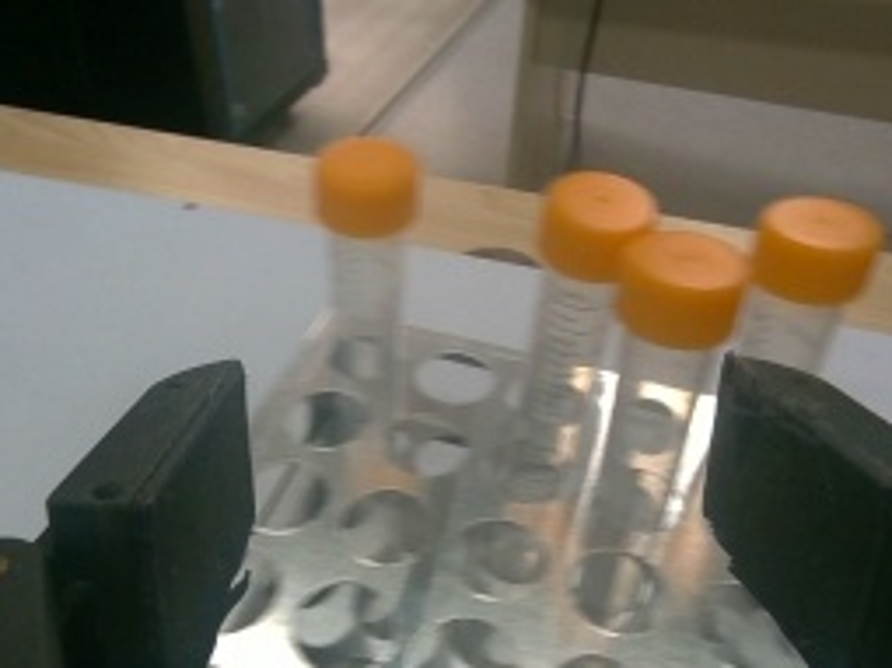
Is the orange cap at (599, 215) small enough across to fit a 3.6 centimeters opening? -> yes
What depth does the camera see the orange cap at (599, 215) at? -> about 13.6 centimeters
